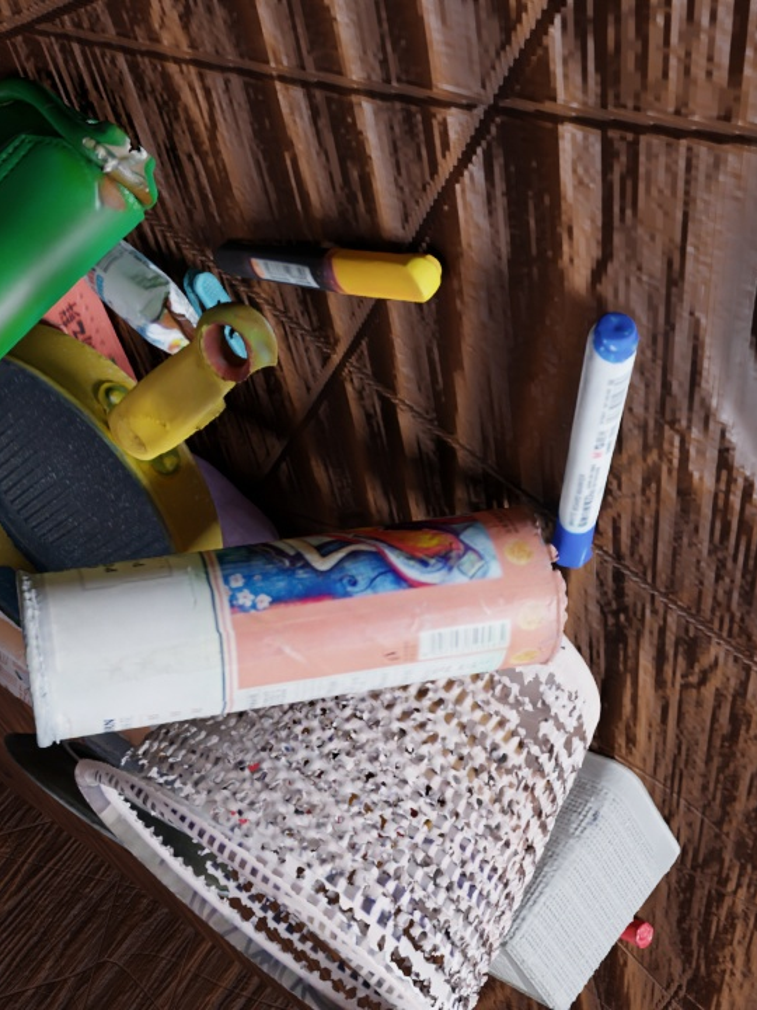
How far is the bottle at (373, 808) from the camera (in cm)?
96.8
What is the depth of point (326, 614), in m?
0.493
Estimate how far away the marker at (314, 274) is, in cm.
49.7
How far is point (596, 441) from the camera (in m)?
0.462
